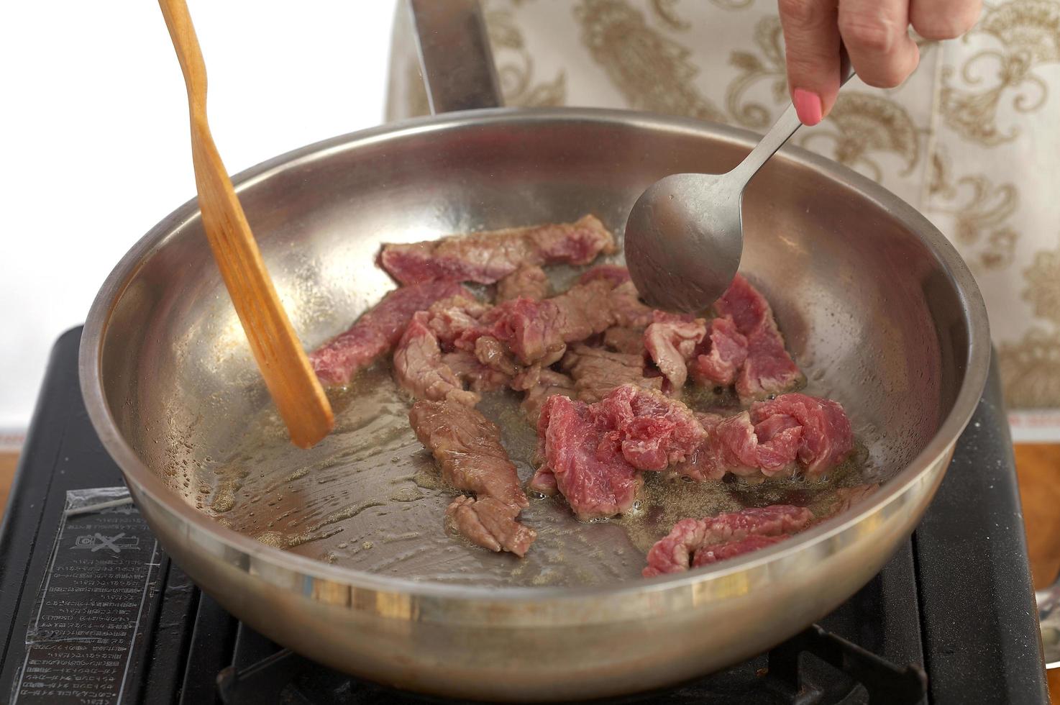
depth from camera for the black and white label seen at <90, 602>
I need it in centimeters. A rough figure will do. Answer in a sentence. The z-distance from the camera to the black and white label seen at <90, 602> is 49 cm.
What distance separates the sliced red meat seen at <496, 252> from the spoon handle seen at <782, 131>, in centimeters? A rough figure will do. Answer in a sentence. Measured in 3D, the distance from the sliced red meat seen at <496, 252> to the spoon handle seen at <782, 131> is 13 cm.
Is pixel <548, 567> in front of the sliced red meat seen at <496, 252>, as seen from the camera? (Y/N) Y
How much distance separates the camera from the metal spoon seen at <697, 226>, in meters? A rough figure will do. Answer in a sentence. From where the picture was taken, the metal spoon seen at <697, 226> is about 0.54 m away.
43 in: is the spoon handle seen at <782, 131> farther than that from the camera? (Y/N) N
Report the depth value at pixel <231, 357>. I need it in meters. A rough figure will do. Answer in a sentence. From where the picture was taken, pixel <231, 357> is about 0.56 m away.
